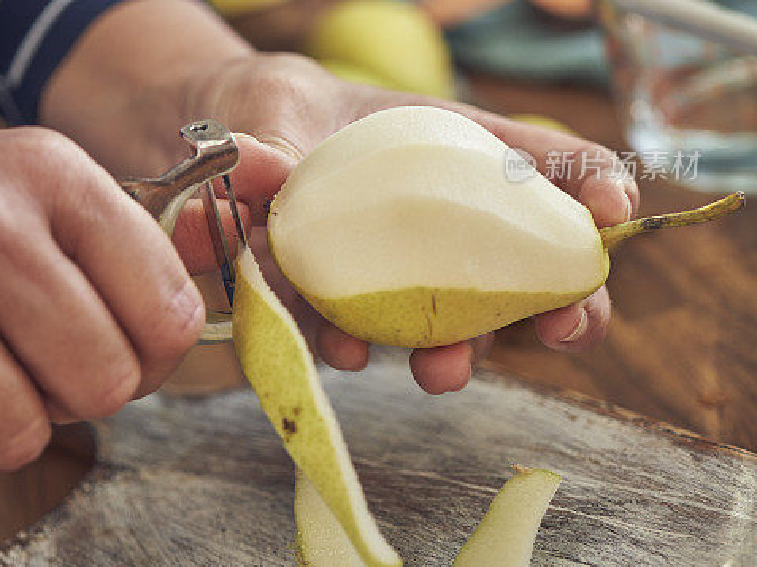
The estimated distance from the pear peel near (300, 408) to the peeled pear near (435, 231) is 2.4 inches.
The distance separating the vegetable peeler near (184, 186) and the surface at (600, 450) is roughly 5.9 inches.
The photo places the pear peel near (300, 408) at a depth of 19.6 inches.
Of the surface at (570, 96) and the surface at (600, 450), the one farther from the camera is the surface at (570, 96).
